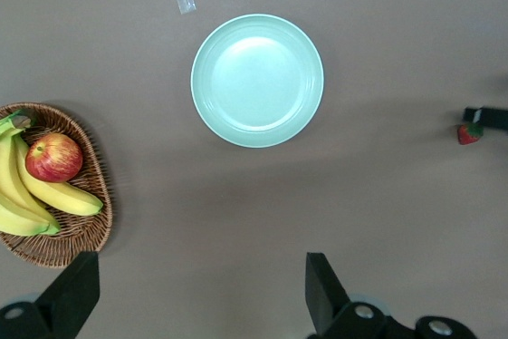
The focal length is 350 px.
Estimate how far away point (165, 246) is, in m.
0.592
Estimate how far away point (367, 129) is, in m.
0.553
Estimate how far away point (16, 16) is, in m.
0.532
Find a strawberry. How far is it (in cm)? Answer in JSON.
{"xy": [471, 132], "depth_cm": 53.0}
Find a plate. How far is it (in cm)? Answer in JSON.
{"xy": [257, 68], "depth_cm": 53.5}
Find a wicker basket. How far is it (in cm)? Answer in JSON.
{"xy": [81, 234], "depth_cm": 56.1}
